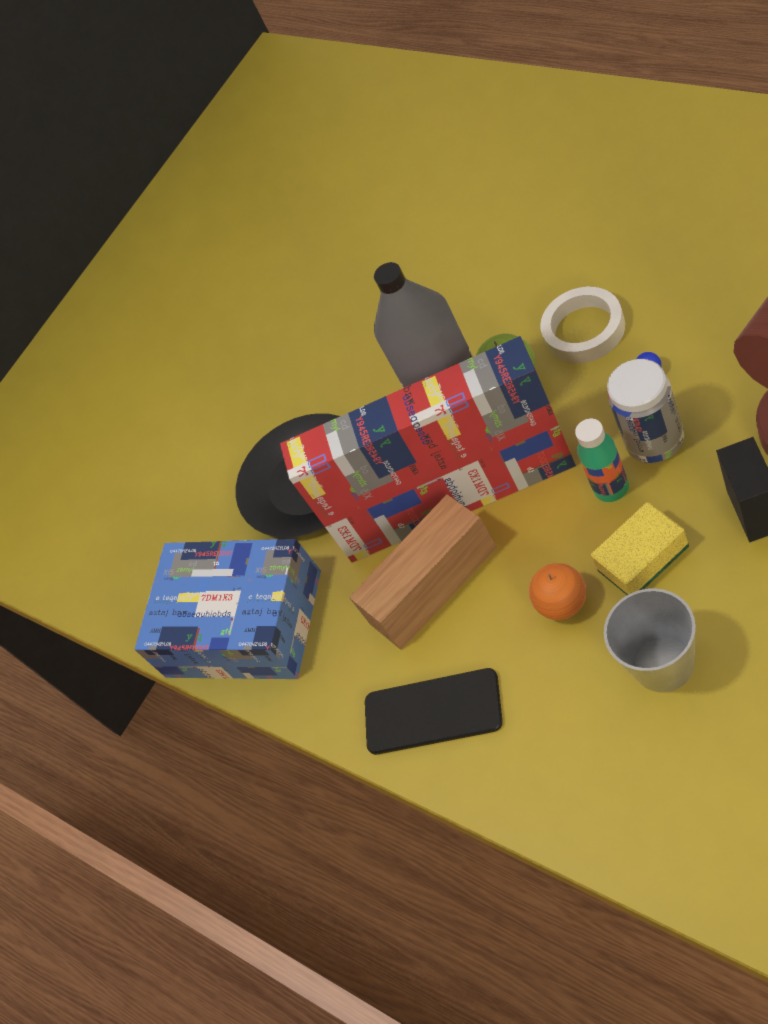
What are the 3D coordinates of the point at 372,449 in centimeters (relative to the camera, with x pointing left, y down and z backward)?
(1.3, -6.8, -146.5)

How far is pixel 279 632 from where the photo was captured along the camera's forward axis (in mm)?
1519

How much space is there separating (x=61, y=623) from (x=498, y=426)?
0.641 metres

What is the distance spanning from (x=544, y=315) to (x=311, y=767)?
0.985 metres

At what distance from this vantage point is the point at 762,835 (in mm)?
1284

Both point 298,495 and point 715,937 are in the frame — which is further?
point 298,495

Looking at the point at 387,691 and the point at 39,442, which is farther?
the point at 39,442

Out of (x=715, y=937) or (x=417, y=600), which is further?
(x=417, y=600)

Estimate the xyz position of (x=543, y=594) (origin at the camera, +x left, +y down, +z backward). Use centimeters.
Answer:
(-17.2, 8.9, -144.3)

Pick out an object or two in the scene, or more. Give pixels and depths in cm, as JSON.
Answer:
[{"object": "box", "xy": [429, 450], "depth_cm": 149.0}, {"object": "phone", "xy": [433, 711], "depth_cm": 146.6}]

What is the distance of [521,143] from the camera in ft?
6.233

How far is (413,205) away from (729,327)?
526 mm

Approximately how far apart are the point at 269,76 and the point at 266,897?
1.350m

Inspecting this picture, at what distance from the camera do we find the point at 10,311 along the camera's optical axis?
78.67 inches

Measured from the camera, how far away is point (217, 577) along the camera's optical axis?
5.171ft

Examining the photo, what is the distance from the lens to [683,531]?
1.445m

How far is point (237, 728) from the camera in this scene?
2404mm

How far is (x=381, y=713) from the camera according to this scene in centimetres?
148.8
